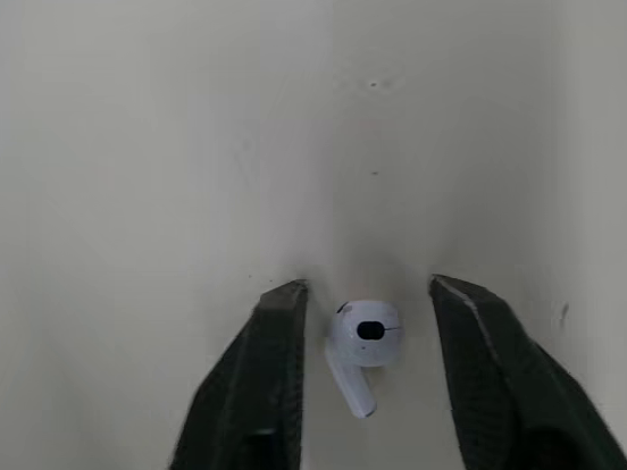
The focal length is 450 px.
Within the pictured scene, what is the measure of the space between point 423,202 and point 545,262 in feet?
0.110

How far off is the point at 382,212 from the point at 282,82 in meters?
0.036

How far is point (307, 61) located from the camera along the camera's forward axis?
0.095 meters

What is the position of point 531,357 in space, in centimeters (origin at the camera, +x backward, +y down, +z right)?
(-6.3, 1.8, 3.2)

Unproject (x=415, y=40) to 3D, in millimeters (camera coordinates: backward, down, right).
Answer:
(-94, -41, 22)

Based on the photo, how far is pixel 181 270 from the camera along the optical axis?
0.347 ft

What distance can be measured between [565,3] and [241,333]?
0.094 m

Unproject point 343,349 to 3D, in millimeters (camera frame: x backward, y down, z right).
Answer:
(-105, 27, 7)

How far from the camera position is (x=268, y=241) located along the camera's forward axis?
0.103 meters

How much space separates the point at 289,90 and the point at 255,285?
1.76 inches

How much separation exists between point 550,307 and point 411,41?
0.070m

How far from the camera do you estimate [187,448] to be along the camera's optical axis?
61 millimetres

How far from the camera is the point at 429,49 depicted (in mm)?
94

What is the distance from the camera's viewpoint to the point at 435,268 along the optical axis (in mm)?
103

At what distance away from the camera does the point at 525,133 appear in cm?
9.8

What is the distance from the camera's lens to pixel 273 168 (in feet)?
0.327

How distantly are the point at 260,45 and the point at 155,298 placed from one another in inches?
2.45

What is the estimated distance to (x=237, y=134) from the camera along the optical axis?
10.0 cm
